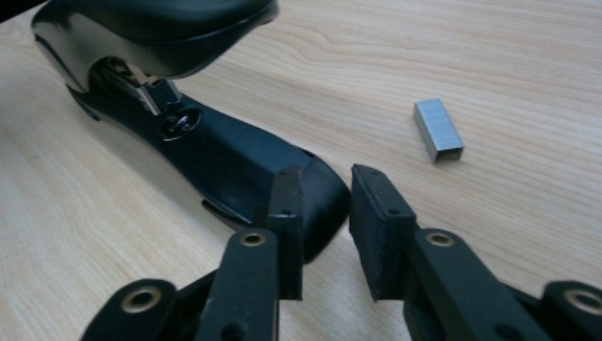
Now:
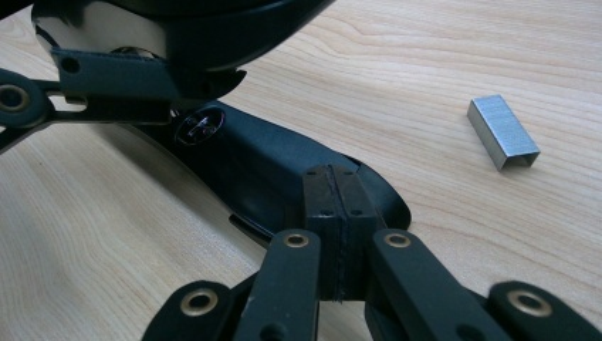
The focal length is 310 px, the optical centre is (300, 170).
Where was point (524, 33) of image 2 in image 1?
[471, 45]
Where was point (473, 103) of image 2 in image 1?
[416, 105]
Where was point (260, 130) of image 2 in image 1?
[232, 127]
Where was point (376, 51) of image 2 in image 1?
[343, 59]
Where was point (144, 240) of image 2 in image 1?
[127, 222]
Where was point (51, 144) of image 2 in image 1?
[46, 139]
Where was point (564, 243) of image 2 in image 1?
[476, 222]
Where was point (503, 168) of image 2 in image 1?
[436, 161]
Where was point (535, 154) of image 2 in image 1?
[461, 148]
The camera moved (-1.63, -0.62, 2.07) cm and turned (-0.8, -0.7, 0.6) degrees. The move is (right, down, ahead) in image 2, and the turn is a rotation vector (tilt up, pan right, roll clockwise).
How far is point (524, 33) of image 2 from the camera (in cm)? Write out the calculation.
Same point in image 1: (471, 45)
Lens distortion: small
With the camera's turn undone = (471, 45) rotated by (0.8, 0.7, -0.6) degrees = (476, 37)
Parallax in x = 476 - 524 = -48 px
Pixels from centre = 476 - 300 = 176 px
Depth = (focal length × move right - pixels from centre × move ahead) / parallax = (310 × (-1.63) - 176 × 2.07) / (-48) = (-505.3 - 364.32) / (-48) = -869.62 / (-48) = 18.1 cm
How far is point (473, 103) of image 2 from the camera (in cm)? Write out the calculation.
Same point in image 1: (416, 105)
Lens distortion: small
With the camera's turn undone = (416, 105) rotated by (0.8, 0.7, -0.6) degrees = (420, 99)
Parallax in x = 420 - 473 = -53 px
Pixels from centre = 420 - 300 = 120 px
Depth = (focal length × move right - pixels from centre × move ahead) / parallax = (310 × (-1.63) - 120 × 2.07) / (-53) = (-505.3 - 248.4) / (-53) = -753.7 / (-53) = 14.2 cm
